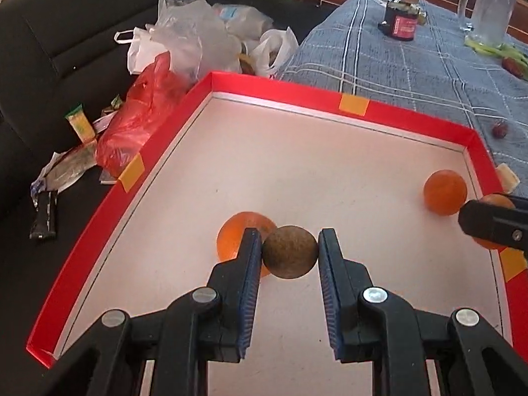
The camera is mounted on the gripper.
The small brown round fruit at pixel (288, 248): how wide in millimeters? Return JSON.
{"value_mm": 22}
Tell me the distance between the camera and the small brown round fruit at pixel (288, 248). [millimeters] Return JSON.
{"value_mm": 114}
